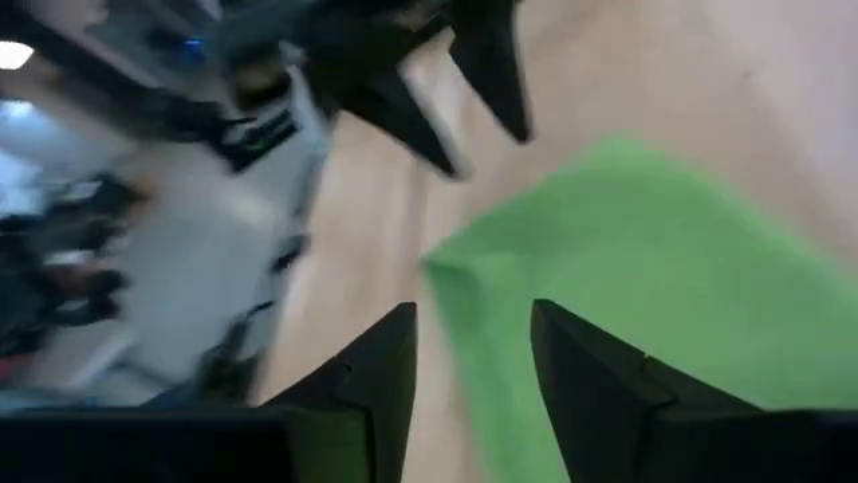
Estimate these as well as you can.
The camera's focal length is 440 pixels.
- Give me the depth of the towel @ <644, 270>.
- 0.23 m, roughly.
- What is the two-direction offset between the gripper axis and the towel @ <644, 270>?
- Shift 0.10 m right and 0.04 m down.
